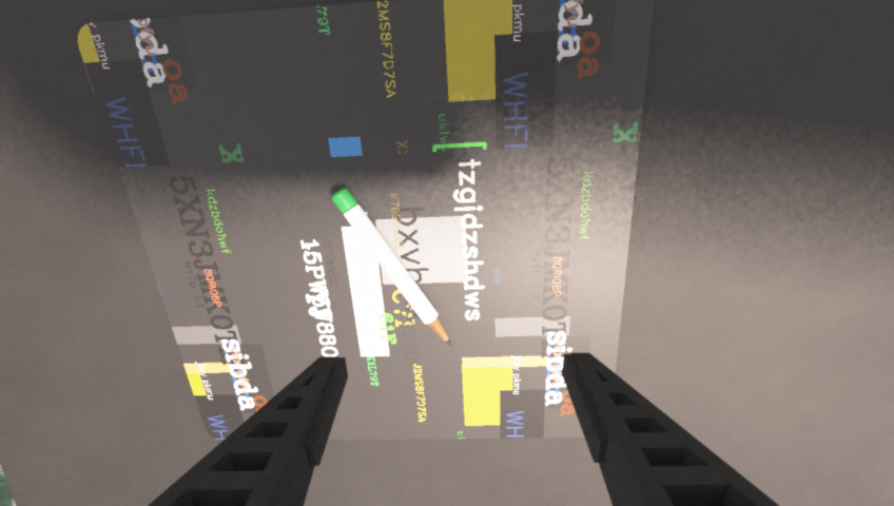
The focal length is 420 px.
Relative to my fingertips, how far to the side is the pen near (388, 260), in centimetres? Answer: 3.4 to the left
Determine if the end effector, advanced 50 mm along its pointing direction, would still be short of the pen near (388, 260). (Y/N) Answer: Y.
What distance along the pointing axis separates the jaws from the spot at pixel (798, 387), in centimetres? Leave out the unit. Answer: 11.1
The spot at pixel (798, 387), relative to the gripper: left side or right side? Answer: right
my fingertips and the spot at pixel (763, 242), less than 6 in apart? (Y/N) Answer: N.
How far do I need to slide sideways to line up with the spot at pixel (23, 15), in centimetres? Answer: 20.4 to the left
